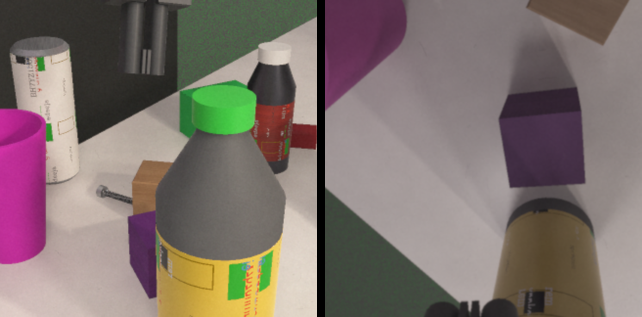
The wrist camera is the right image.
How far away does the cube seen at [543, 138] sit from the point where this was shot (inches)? 7.6 in
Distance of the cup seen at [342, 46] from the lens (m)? 0.139 m
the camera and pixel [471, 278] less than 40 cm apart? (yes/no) yes
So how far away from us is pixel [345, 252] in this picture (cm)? 126.3 cm
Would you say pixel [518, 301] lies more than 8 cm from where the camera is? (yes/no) yes
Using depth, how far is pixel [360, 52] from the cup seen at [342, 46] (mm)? 17 mm
